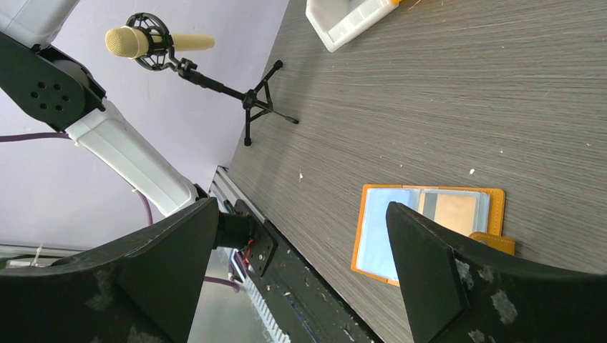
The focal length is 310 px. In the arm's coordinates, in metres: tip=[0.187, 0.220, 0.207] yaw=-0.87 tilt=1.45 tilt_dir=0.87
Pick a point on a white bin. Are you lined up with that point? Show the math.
White bin: at (340, 18)
Going straight down, the gripper lands at: (491, 259)
Error right in the picture: about -0.103 m
Error up in the picture: about 0.374 m
Picture right, in the arm's axes = (cos(yaw), sin(yaw)) = (cos(-0.87), sin(-0.87)) = (0.645, -0.764)
Picture up, in the arm's axes = (-sin(yaw), cos(yaw)) = (0.764, 0.645)
Move = error right * picture right + error up * picture up = -0.103 * (0.645, -0.764) + 0.374 * (0.764, 0.645) = (0.219, 0.320) m
Target = tip + move = (0.187, 0.220) + (0.219, 0.320) = (0.406, 0.540) m
Distance to move = sqrt(0.219^2 + 0.320^2) = 0.388 m
Lined up (within 0.02 m)? 0.388 >= 0.02, so no
